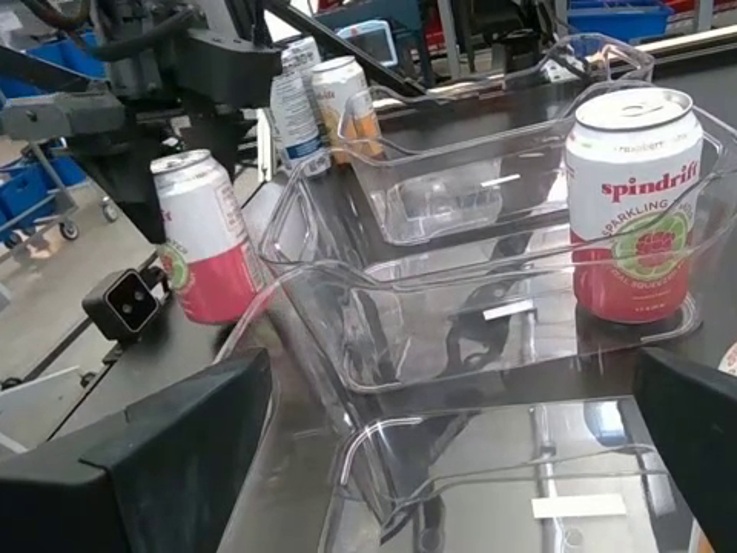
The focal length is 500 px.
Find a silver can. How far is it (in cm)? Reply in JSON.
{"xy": [636, 135], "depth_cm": 23.5}
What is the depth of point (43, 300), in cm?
220.4
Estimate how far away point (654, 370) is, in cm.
9.8
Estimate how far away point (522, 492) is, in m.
0.23
